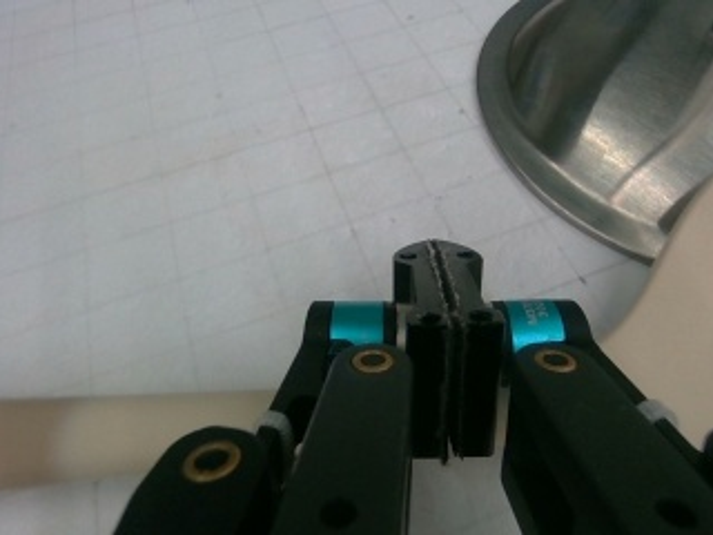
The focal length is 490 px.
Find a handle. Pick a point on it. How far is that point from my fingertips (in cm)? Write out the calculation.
Where the fingertips would meet: at (421, 295), depth: about 11.2 cm
Handle: at (79, 440), depth: about 10.2 cm
Forward = object depth - fingertip depth = 10.2 - 11.2 = -1.0 cm
Right of the fingertips: about -7.3 cm
Down from the fingertips: about 3.0 cm
Total distance = sqrt(forward^2 + right^2 + down^2) = sqrt((-1.0)^2 + (-7.3)^2 + 3.0^2) = 8.0 cm
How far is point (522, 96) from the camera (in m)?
0.150
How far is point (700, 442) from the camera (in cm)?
9.4
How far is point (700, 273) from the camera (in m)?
0.104
